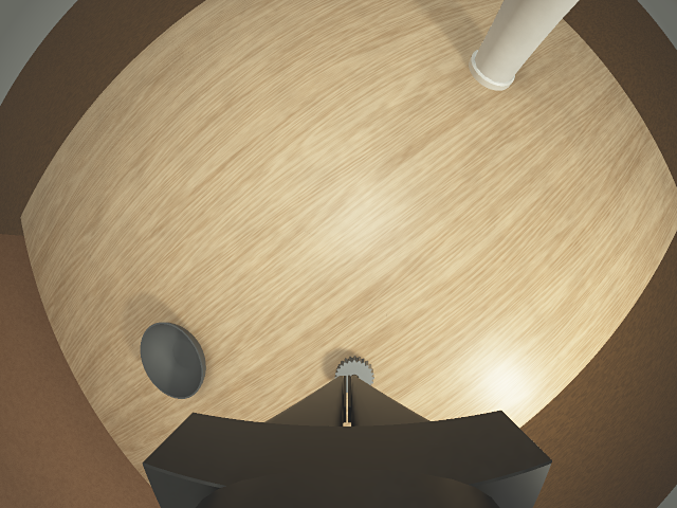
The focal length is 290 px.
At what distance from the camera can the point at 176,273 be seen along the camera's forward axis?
1.515 feet

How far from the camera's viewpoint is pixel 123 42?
4.500ft

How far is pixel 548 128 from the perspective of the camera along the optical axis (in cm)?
41.1

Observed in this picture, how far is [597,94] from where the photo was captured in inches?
15.68

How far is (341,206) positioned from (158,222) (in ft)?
1.11

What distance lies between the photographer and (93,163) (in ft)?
1.61

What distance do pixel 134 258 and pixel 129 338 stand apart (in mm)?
164

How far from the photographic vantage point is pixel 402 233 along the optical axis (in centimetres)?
43.2

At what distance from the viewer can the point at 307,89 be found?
0.45m

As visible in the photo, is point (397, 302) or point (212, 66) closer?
point (397, 302)

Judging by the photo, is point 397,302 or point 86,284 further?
point 86,284

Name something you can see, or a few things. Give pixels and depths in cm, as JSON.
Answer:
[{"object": "bowl", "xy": [172, 360], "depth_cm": 45.5}, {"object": "gear", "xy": [355, 368], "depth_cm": 41.2}]

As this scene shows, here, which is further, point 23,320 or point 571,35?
point 23,320

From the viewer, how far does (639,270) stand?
0.39m

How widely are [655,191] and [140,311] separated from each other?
1.16 m

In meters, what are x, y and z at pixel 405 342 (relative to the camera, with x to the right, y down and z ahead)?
(0.103, 0.136, 0.428)

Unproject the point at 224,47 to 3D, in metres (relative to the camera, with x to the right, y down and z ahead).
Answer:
(-0.235, -0.427, 0.467)

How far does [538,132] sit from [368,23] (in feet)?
1.25
